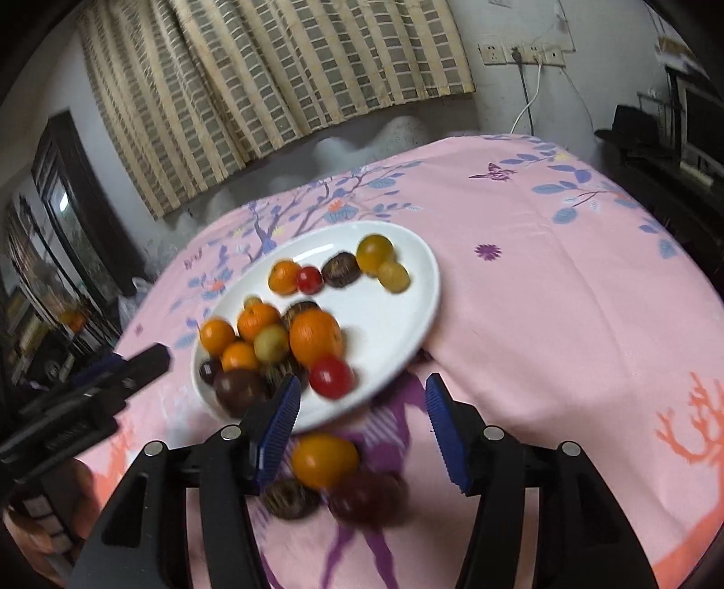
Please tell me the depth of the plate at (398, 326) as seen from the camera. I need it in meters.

0.222

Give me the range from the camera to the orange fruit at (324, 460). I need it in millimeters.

142

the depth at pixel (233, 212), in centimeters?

63.3

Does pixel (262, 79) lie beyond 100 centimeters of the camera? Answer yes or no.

no

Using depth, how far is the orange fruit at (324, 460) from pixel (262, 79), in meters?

0.968

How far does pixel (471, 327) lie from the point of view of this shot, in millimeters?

198

